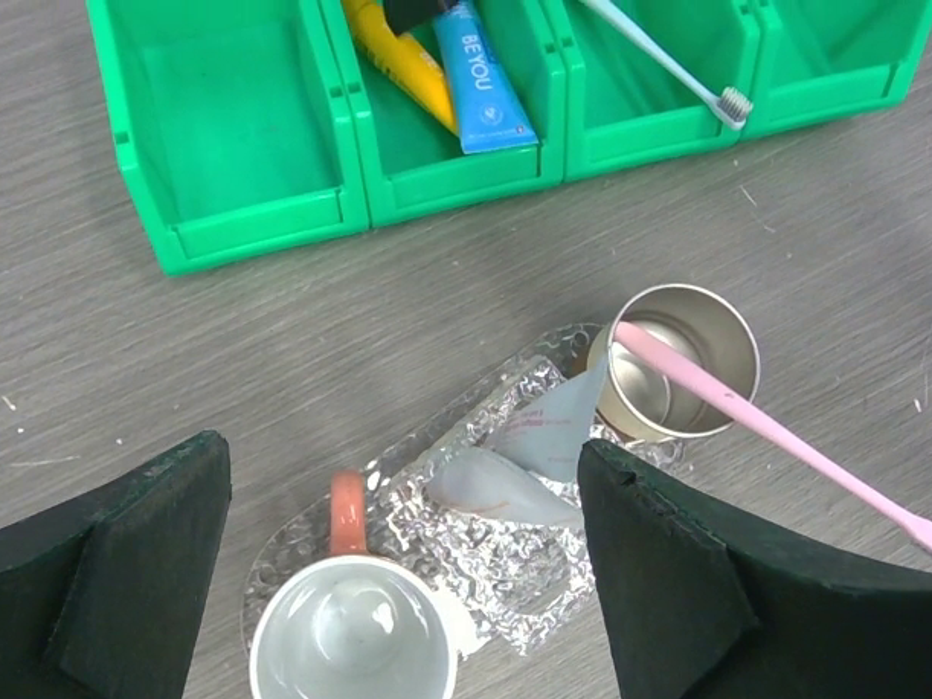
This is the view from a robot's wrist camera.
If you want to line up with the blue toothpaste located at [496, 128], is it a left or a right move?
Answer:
right
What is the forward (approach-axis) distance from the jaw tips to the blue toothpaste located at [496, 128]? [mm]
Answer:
I'd say 271 mm.
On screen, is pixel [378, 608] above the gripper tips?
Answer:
No.
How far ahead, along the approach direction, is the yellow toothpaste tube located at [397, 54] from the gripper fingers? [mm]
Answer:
It's 328 mm.
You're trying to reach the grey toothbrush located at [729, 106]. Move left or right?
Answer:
Right for the grey toothbrush located at [729, 106].
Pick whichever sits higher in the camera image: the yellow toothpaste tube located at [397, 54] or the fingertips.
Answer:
The yellow toothpaste tube located at [397, 54] is higher in the camera image.
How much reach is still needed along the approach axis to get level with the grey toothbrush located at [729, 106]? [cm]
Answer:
28.2 cm along the approach axis.
